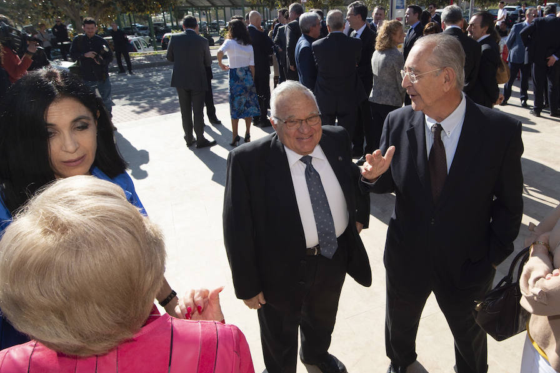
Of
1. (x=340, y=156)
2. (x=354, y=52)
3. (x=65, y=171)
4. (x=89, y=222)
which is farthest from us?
(x=354, y=52)

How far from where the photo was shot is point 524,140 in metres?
5.93

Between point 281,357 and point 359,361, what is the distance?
68cm

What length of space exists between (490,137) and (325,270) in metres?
1.16

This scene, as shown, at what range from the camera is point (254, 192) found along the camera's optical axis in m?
2.08

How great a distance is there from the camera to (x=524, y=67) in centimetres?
762

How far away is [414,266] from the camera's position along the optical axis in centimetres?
212

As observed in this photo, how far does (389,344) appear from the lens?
2488 millimetres

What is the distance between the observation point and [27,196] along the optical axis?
1.75 m

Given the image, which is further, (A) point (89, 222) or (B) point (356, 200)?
(B) point (356, 200)

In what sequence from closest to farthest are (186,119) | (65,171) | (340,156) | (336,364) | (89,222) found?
(89,222) < (65,171) < (340,156) < (336,364) < (186,119)

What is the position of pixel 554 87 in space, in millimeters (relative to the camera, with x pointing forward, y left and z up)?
(6973, -5446, 1958)

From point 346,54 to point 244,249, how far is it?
3.71m

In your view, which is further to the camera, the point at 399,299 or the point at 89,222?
the point at 399,299

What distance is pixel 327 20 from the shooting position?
539 cm

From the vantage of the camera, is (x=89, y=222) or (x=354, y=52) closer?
(x=89, y=222)

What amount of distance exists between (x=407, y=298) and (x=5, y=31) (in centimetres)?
649

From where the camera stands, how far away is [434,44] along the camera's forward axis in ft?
6.50

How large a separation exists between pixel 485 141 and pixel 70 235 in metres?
1.78

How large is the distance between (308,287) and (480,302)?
0.91 m

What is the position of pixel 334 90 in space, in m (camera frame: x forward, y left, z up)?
(5.21, -0.77, 1.30)

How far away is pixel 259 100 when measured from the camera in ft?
23.1

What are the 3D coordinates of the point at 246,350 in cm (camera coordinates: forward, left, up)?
(114, 8, -45)
